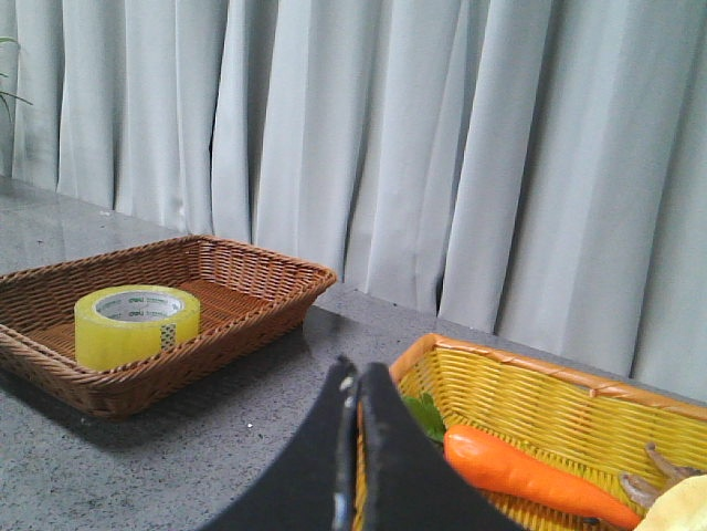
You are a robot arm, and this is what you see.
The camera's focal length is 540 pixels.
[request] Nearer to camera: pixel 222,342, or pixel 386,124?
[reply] Pixel 222,342.
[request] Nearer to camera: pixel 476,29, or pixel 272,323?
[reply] Pixel 272,323.
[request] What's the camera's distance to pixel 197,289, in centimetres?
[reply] 71 centimetres.
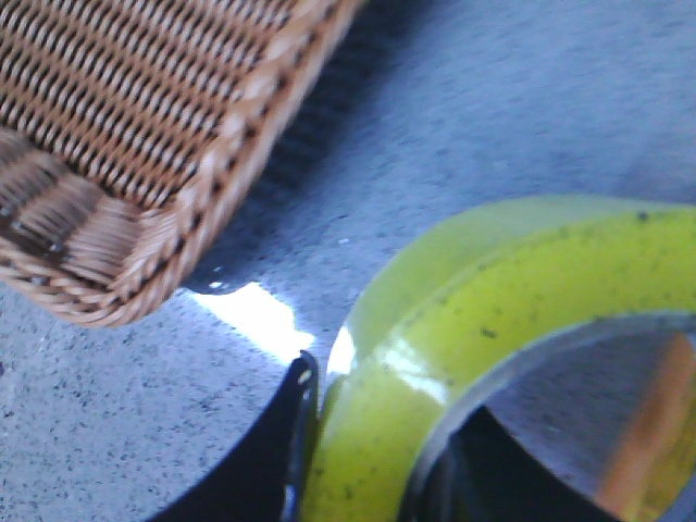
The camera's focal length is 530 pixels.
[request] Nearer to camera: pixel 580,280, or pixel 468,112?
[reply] Pixel 580,280.
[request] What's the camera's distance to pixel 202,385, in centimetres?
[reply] 25 centimetres.
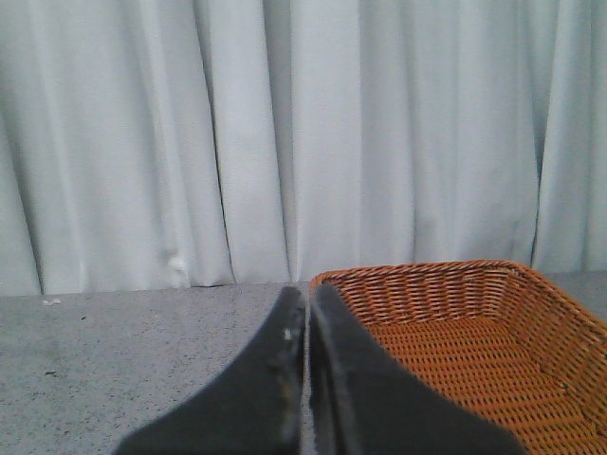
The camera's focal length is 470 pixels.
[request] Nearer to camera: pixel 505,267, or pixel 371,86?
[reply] Pixel 505,267.
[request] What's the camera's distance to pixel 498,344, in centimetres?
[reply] 47 centimetres.
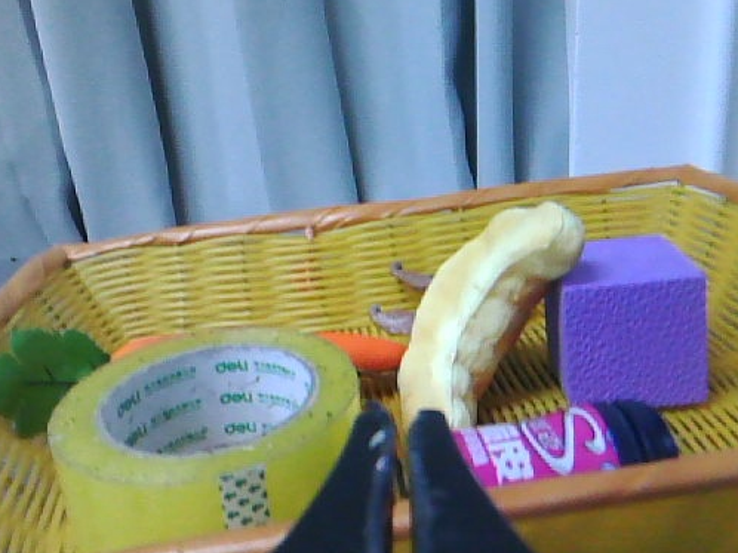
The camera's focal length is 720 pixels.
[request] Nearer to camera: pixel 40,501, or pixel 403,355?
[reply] Pixel 40,501.
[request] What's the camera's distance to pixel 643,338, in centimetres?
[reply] 32 centimetres.
